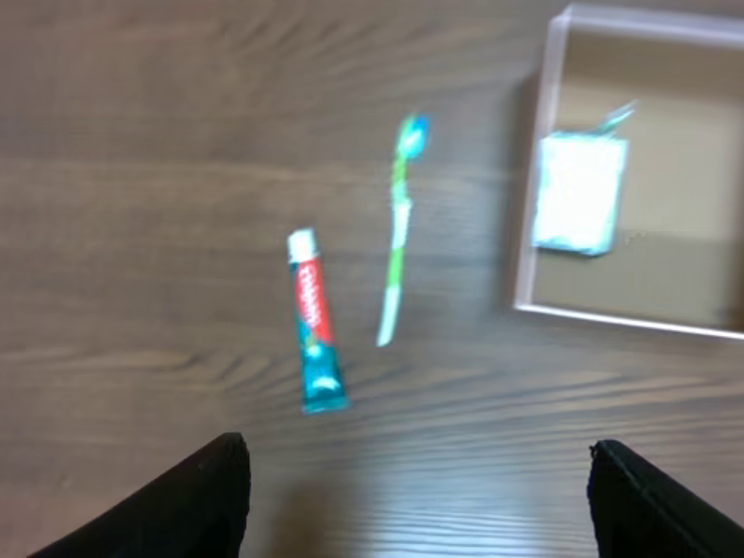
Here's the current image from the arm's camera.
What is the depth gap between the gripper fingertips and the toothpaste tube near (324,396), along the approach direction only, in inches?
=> 9.9in
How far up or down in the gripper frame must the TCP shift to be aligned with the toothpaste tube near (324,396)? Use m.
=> Down by 0.189m
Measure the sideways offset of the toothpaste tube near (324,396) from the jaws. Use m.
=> Left by 0.080m
